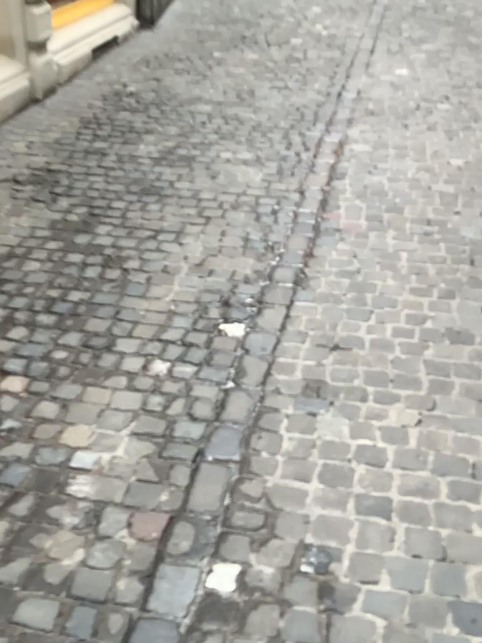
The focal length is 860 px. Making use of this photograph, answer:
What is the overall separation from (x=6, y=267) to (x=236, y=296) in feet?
3.19

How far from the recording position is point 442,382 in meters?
2.83

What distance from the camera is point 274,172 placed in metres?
4.38

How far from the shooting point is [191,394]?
9.13 ft

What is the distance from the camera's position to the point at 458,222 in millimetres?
3905

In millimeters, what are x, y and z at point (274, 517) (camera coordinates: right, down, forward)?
(84, 505, 2303)

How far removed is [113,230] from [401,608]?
2259 mm

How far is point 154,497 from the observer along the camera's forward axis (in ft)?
7.77

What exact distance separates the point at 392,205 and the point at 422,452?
1.80 meters

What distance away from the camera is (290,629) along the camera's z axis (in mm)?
1997

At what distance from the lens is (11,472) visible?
2438 millimetres

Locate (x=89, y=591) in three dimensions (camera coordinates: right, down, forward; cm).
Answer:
(-36, 63, 208)

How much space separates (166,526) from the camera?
2.27 metres

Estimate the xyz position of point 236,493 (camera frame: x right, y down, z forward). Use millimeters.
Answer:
(-12, 460, 2388)

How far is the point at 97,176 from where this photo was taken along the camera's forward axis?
14.3 ft
